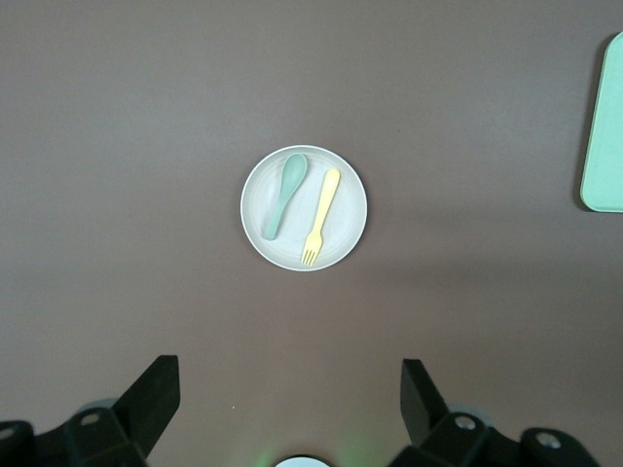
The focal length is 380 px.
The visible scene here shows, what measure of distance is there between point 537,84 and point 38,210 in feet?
2.710

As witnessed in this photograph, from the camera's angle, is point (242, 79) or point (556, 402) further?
point (556, 402)

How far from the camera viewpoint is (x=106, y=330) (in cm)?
66.6

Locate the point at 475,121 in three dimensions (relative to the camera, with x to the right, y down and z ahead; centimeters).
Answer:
(24.8, -18.0, 57.9)

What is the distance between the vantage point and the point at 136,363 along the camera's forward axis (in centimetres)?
67.6

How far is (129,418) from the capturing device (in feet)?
0.377

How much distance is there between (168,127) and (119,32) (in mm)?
157

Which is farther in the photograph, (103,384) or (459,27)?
(103,384)

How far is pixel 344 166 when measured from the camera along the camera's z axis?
0.591 m

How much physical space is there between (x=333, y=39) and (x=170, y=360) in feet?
1.800

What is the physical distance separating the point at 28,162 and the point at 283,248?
17.40 inches

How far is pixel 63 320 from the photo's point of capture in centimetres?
66.5

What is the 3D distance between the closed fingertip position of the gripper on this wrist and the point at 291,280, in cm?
47.5

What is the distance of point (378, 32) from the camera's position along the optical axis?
0.560 metres

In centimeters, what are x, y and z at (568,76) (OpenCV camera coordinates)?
(38.2, -24.3, 56.2)

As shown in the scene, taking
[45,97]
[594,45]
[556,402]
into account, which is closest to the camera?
[594,45]

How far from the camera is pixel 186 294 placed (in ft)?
2.128

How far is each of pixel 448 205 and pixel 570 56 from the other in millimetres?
279

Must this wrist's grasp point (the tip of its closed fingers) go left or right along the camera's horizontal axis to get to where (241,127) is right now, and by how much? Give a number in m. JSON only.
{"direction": "left", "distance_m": 0.104}

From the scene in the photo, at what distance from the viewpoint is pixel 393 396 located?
0.670 meters

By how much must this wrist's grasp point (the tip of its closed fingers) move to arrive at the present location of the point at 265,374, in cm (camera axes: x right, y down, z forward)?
(-7.8, 18.1, 50.7)

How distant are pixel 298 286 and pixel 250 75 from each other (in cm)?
34.5

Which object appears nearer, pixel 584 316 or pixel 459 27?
pixel 459 27

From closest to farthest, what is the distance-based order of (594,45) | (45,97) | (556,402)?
(594,45), (45,97), (556,402)

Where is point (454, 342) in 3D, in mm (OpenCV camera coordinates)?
(240, 181, 647)

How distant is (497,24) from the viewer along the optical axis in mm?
552

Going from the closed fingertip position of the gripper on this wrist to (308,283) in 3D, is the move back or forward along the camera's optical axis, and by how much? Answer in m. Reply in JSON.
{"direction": "forward", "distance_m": 0.474}
